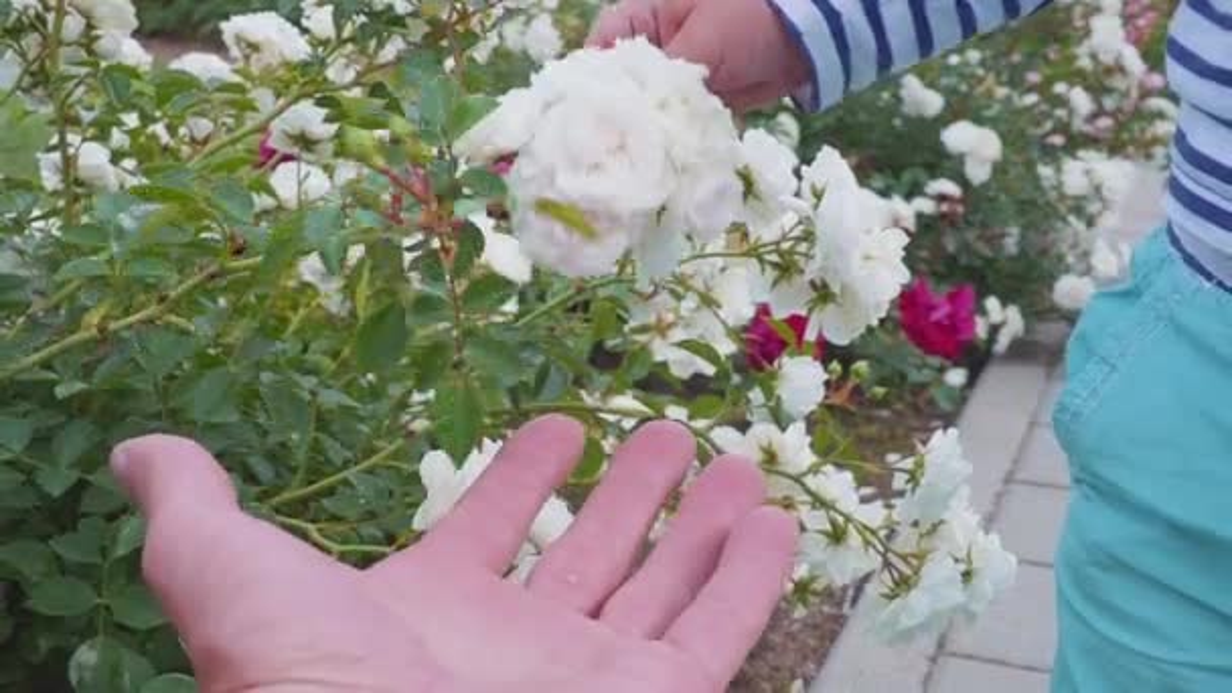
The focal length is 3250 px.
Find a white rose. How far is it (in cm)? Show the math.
Pixel: (766, 177)
Endpoints: (764, 130), (766, 223)
Size in pixels = √((766 - 764)² + (223 - 130)²) = 93 px
True size ≈ 4.4 cm
Depth = focal length · true size / size in pixels = 3250 · 4.4 / 93 = 153.8 cm
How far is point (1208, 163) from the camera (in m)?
1.496
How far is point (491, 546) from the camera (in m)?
1.420
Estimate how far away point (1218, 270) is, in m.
1.503
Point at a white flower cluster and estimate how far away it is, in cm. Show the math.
Pixel: (886, 531)
Endpoints: (716, 430), (999, 592)
Size in pixels = √((999 - 716)² + (592 - 430)²) = 326 px
True size ≈ 17.9 cm
Depth = focal length · true size / size in pixels = 3250 · 17.9 / 326 = 178.5 cm
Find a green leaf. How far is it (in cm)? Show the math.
Pixel: (456, 418)
Endpoints: (458, 375), (458, 463)
Size in pixels = 463 - 375 = 88 px
True size ≈ 4.1 cm
Depth = focal length · true size / size in pixels = 3250 · 4.1 / 88 = 151.4 cm
